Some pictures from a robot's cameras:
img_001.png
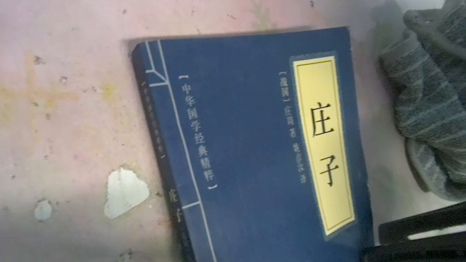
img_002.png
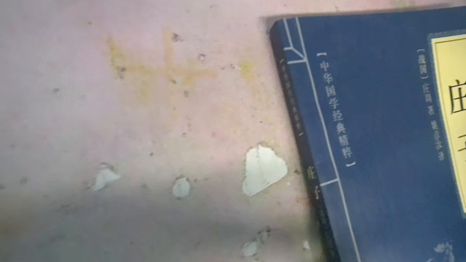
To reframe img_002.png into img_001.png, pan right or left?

Right

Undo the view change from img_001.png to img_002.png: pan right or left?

Right

